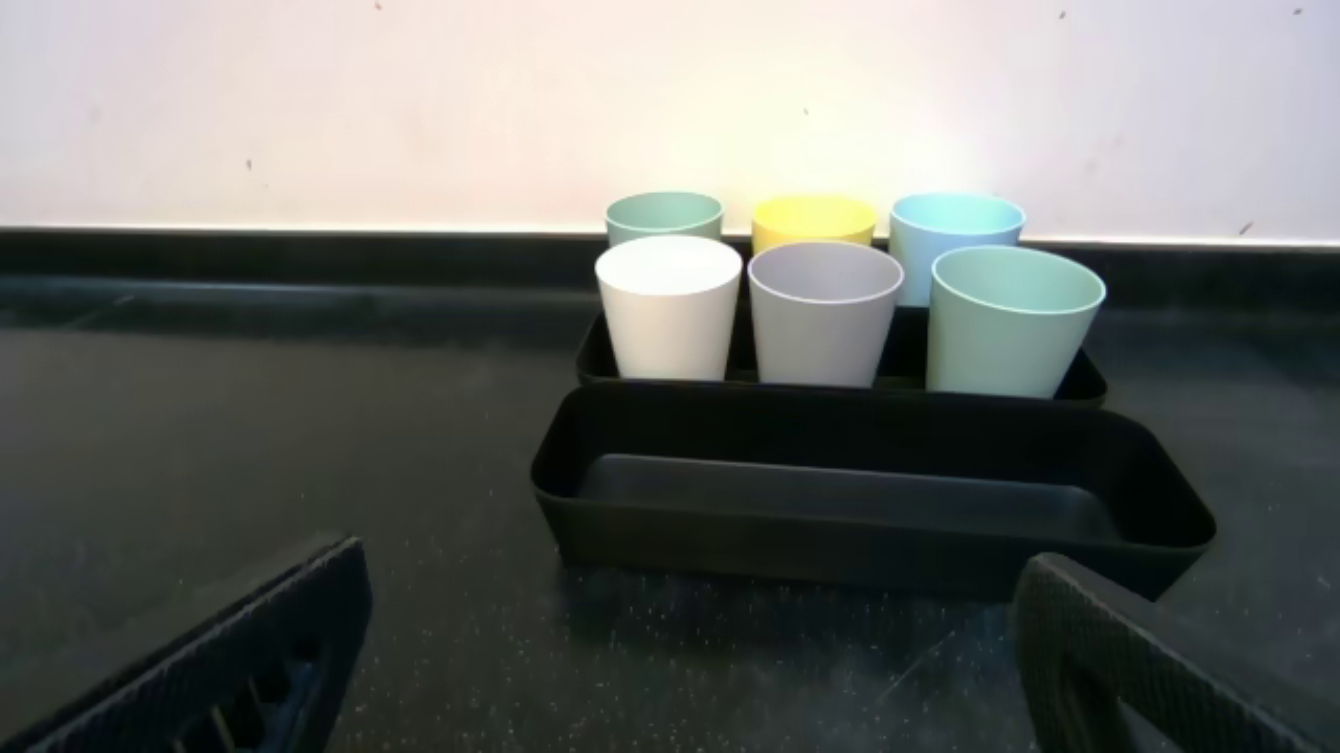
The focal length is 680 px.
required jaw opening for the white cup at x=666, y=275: 7 cm.
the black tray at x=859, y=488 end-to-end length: 27 cm.
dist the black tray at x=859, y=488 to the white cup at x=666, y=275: 15 cm.
